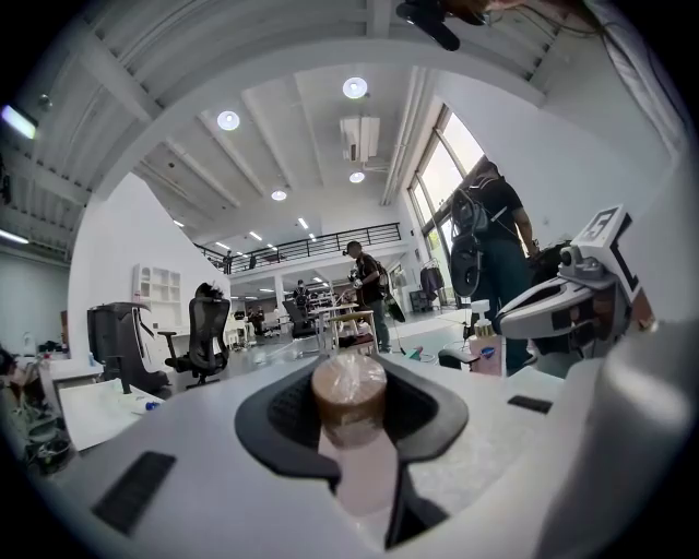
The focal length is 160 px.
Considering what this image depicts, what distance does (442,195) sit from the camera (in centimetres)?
389.6

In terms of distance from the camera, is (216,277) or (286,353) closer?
(286,353)

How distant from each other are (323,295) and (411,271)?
3674 millimetres

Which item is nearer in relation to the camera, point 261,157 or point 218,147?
point 218,147

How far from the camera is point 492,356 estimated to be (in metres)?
0.252

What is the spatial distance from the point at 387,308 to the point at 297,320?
55.22 inches

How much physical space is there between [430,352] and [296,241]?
21.113ft

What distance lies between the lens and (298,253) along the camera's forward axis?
6802 mm

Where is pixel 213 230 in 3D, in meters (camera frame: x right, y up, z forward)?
(-6.483, 2.229, 6.543)

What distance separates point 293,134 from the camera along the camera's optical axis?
13.553ft

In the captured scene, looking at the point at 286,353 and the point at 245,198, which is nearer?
the point at 286,353

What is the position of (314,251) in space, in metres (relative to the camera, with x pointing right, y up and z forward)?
(-1.383, 1.040, 6.655)

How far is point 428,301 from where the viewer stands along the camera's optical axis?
5.370m

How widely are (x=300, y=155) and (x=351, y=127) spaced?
231.6cm

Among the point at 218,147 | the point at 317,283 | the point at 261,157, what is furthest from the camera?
the point at 317,283

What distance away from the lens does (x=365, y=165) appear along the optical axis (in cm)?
512.6

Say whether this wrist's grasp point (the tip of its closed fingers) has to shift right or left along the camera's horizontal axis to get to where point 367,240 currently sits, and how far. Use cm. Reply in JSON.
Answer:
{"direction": "right", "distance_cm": 80.4}

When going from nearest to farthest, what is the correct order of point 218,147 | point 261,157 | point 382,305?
point 382,305, point 218,147, point 261,157

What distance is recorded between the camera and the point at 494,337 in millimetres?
263

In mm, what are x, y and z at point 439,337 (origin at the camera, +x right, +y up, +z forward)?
(1402, -934, 2244)

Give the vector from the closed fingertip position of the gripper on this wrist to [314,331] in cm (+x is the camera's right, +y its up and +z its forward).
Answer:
(-53.5, -80.2, 237.3)

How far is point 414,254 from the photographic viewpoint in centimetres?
592.2

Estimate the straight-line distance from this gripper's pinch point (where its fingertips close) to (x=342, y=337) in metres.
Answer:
1.471

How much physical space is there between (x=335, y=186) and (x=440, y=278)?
5.637 meters

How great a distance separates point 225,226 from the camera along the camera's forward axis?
660.6 cm

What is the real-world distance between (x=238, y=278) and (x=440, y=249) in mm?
7683

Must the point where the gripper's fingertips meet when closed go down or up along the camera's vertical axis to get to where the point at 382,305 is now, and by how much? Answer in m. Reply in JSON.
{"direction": "down", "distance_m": 0.302}
